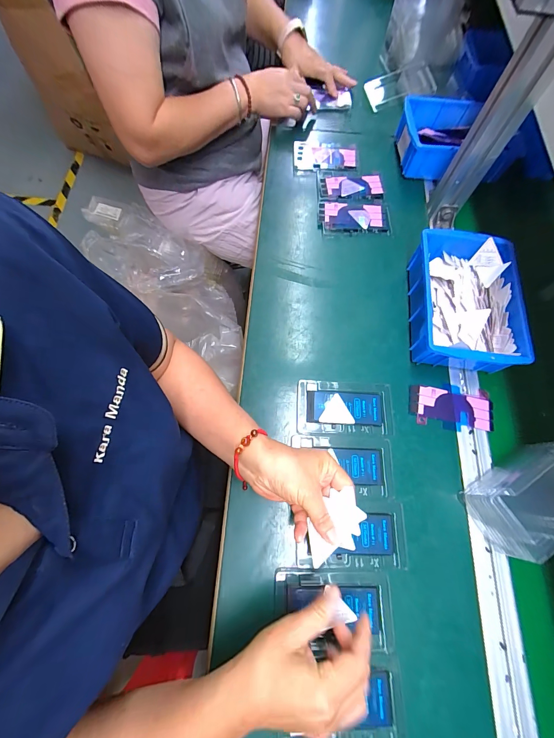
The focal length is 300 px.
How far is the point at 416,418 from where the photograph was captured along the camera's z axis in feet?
1.351

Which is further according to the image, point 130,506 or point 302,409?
point 302,409

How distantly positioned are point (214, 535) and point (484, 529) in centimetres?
39.4

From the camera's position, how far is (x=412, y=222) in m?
0.527

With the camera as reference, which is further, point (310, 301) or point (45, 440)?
point (310, 301)

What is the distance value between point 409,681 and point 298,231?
606 mm

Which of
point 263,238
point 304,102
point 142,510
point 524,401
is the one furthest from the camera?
point 524,401

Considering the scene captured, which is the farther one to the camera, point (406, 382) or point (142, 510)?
point (406, 382)

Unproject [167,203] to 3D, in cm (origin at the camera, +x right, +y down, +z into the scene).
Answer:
(-26.3, -39.7, 72.9)

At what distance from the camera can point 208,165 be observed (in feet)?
2.153

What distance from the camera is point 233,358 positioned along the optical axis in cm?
69.6

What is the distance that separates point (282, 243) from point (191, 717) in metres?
0.562

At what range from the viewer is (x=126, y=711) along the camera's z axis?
0.264 metres

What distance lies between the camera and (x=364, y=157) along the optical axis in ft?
1.857

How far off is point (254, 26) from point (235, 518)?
3.188 feet

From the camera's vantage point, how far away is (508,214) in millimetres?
652

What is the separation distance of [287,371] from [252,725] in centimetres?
34.1

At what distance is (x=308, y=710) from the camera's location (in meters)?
0.232

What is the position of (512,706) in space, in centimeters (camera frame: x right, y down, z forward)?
(24.9, 35.7, 32.0)

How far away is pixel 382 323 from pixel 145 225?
27.71 inches

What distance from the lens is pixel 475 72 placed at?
613mm

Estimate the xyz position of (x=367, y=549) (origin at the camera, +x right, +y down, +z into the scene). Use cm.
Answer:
(10.6, 21.1, 35.3)

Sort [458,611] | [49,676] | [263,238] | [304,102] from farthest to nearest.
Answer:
[304,102] → [263,238] → [458,611] → [49,676]
